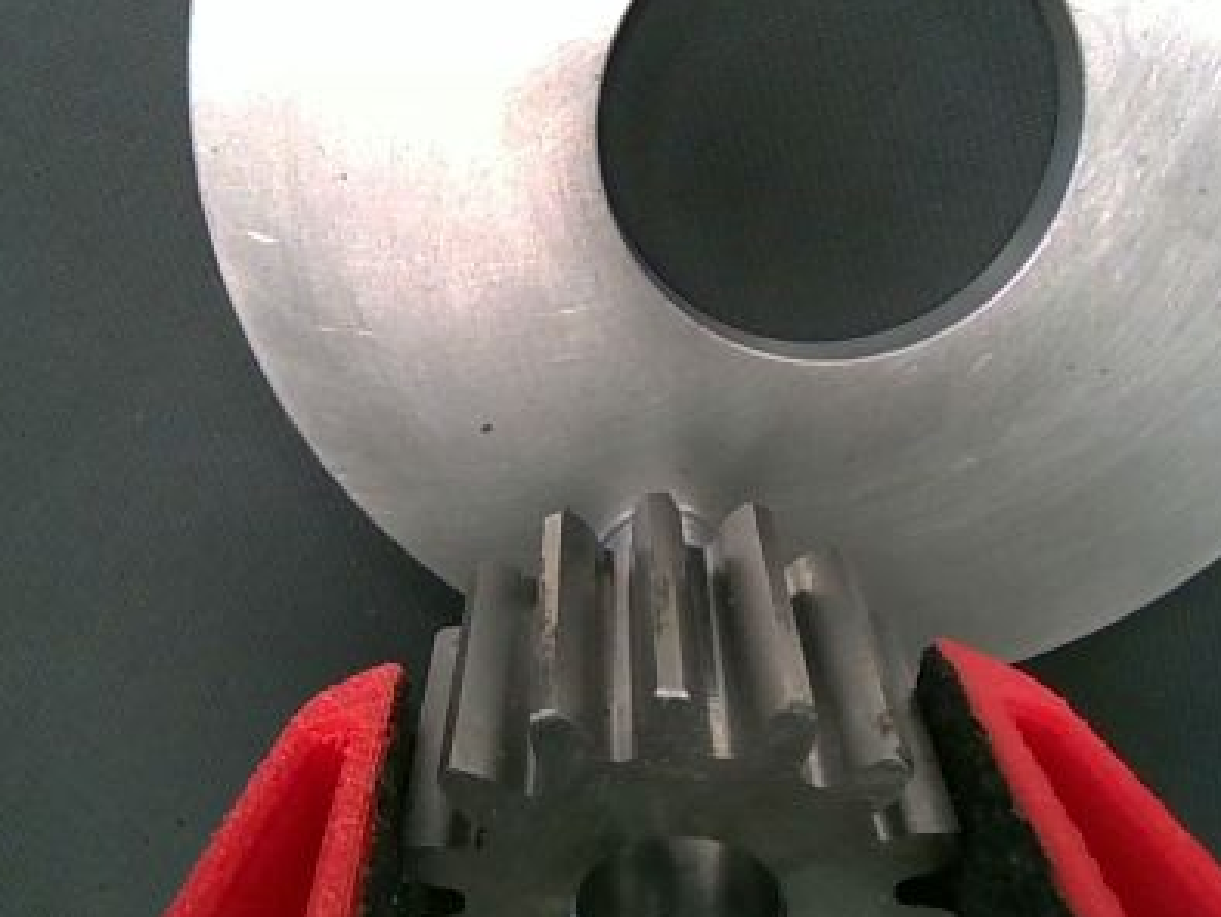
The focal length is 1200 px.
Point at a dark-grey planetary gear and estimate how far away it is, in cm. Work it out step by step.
Pixel: (680, 797)
Edge pixels: (412, 796), (941, 781)
Span in pixels = √((941 − 412)² + (796 − 781)²) = 529 px
True span ≈ 3.8 cm
Depth = focal length × true span ÷ span in pixels = 1200 × 3.8 ÷ 529 = 8.6 cm
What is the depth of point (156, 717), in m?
0.16
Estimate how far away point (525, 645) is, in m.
0.09
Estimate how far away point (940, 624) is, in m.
0.14
